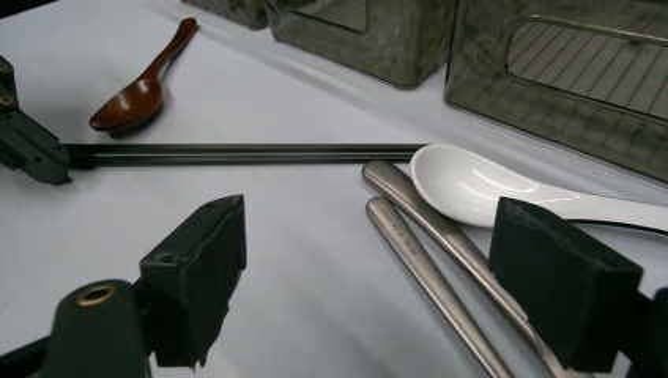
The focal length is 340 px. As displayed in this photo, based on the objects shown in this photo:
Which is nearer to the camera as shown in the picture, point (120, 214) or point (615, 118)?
point (615, 118)

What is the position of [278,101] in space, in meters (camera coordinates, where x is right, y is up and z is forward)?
(-0.039, 0.061, 0.240)

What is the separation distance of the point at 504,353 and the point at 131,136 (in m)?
0.25

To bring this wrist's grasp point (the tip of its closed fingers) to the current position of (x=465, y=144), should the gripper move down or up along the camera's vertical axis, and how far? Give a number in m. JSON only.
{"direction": "up", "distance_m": 0.032}

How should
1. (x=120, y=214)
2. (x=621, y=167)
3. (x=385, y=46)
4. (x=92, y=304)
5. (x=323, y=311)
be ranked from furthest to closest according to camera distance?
(x=385, y=46)
(x=120, y=214)
(x=621, y=167)
(x=323, y=311)
(x=92, y=304)

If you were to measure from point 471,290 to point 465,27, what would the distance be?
13.2 cm

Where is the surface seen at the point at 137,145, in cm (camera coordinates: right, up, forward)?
(-12.6, 2.8, 22.0)

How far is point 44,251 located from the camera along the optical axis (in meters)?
0.18

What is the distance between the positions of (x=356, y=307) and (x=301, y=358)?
1.11 inches

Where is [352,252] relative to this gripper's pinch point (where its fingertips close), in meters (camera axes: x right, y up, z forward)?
(-0.001, -0.022, 0.043)

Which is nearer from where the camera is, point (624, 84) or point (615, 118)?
point (615, 118)

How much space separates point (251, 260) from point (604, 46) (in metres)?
0.28

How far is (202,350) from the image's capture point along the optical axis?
0.223 feet

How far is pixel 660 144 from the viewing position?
149 millimetres

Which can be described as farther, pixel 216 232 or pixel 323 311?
pixel 323 311

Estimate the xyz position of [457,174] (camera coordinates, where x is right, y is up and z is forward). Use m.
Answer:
(0.059, 0.007, 0.163)

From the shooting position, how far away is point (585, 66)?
0.731 feet

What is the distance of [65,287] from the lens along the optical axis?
0.529 ft

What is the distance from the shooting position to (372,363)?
12.4cm

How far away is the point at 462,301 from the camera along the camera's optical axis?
132 millimetres

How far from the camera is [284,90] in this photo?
24.8cm

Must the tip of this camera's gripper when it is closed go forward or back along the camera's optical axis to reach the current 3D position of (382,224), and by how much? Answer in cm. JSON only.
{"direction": "forward", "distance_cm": 4.7}

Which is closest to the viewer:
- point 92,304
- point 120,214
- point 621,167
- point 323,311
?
point 92,304

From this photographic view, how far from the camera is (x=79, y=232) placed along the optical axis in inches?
7.20

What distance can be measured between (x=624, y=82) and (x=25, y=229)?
1.184 feet

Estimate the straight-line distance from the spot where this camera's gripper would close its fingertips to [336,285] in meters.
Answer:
0.05

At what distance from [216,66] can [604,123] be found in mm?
266
